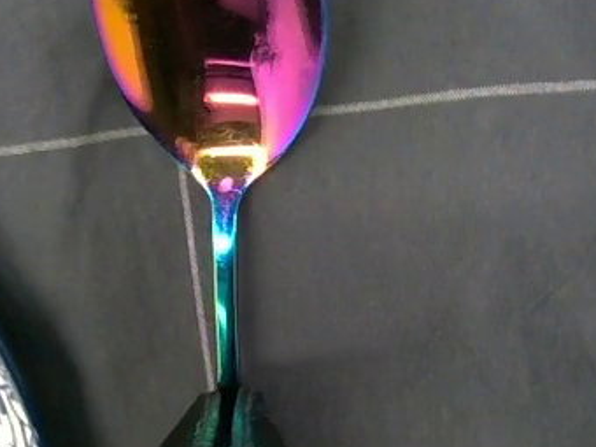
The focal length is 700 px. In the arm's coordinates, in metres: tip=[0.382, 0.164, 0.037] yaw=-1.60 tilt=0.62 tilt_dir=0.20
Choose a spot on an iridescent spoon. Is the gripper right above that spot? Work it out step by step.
Iridescent spoon: at (205, 25)
Spot straight below the gripper: (237, 394)
Error right in the picture ≈ 0.002 m
Error up in the picture ≈ 0.074 m
Picture right, in the arm's axes = (cos(yaw), sin(yaw)) = (cos(-1.60), sin(-1.60)) = (-0.029, -1.000)
Picture up, in the arm's axes = (-sin(yaw), cos(yaw)) = (1.000, -0.029)
Move = error right × picture right + error up × picture up = 0.002 × (-0.029, -1.000) + 0.074 × (1.000, -0.029) = (0.074, -0.004) m
New position = tip + move = (0.382, 0.164) + (0.074, -0.004) = (0.456, 0.160) m
Length of the move = √(0.074² + (-0.004)²) = 0.074 m
Lined up (within 0.02 m)? 0.074 ≥ 0.02, so no
